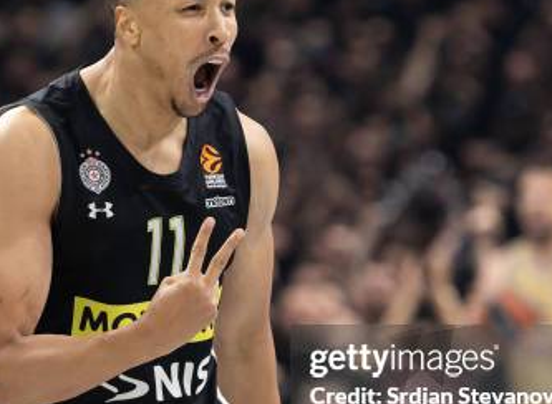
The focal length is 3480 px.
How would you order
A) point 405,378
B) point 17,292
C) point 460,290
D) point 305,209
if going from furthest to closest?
point 305,209, point 460,290, point 405,378, point 17,292

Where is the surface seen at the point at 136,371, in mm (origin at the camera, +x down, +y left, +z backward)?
(359, 294, -7343)

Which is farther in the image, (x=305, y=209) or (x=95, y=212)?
(x=305, y=209)

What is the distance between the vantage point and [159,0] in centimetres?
730

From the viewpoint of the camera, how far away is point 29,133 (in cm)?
718

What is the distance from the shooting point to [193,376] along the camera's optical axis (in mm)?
7540

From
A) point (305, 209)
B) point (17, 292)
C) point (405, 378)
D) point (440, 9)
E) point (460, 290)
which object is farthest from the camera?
point (440, 9)

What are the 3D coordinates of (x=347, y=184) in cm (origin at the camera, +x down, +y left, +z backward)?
(-12, -48, -2335)

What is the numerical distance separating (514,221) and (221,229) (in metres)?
14.4

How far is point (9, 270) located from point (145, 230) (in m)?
0.48

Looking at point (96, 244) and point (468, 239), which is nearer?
point (96, 244)

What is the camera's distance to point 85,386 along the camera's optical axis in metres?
6.81

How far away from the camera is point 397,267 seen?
758 inches

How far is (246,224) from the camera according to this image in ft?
25.6

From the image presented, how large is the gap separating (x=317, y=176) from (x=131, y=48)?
15.9m

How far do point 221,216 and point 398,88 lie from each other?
1807cm

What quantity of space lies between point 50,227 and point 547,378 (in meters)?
3.53

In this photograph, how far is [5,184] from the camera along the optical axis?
277 inches

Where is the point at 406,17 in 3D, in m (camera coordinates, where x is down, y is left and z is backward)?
(-1.42, -1.01, -26.85)

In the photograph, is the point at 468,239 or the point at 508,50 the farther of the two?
the point at 508,50

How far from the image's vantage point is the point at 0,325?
6917 millimetres

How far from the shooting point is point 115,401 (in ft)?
24.0

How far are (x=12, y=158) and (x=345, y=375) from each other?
2782 millimetres
